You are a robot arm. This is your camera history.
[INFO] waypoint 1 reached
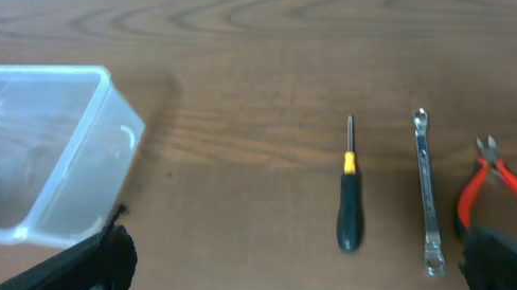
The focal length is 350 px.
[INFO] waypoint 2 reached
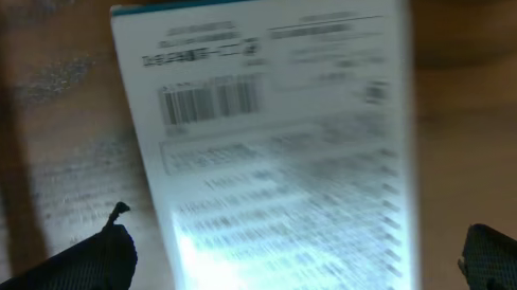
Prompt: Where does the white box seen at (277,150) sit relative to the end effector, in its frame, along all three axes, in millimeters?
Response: left 5 millimeters / up 26 millimeters / forward 12 millimeters

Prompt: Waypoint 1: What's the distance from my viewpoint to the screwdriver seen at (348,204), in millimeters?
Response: 324 millimeters

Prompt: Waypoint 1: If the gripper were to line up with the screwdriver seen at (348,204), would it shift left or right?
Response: right

